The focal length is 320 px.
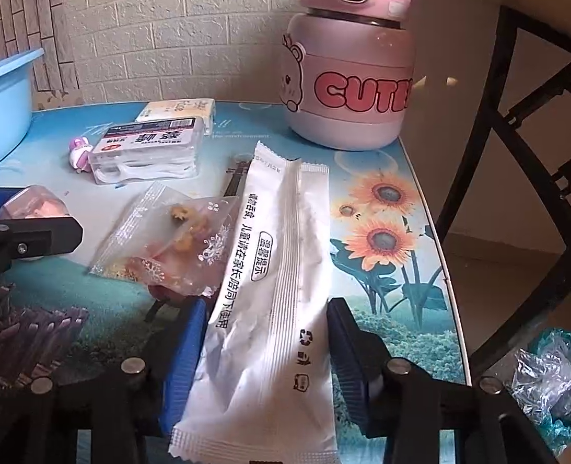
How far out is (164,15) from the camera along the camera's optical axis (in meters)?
0.582

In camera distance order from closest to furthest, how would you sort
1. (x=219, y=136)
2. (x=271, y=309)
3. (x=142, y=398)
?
(x=142, y=398)
(x=271, y=309)
(x=219, y=136)

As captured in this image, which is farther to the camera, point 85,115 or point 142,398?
point 85,115

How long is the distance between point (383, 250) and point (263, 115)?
0.188m

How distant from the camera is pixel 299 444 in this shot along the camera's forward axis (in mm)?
81

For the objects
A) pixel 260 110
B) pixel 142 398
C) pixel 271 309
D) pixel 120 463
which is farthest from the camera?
pixel 260 110

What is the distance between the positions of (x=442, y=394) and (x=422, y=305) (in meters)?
0.074

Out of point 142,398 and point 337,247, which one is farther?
point 337,247

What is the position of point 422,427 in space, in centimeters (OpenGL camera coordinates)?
(3.0, -4.2, -5.5)

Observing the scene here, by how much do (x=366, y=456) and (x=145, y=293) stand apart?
0.372ft

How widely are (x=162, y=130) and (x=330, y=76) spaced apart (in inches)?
4.83

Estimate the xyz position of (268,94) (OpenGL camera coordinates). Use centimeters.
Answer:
(-3.6, 31.8, -69.3)

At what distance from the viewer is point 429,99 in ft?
2.040

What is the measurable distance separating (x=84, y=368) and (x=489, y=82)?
2.241ft

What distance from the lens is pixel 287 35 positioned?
20.9 centimetres

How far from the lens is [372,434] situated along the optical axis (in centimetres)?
6.4

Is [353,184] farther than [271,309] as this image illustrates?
Yes

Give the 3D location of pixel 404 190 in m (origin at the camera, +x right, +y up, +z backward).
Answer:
(0.082, 0.028, -0.208)

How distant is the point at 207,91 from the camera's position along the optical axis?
710mm

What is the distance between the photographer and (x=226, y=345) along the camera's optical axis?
0.339ft

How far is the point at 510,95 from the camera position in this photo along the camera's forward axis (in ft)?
1.635

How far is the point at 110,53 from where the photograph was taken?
0.659m
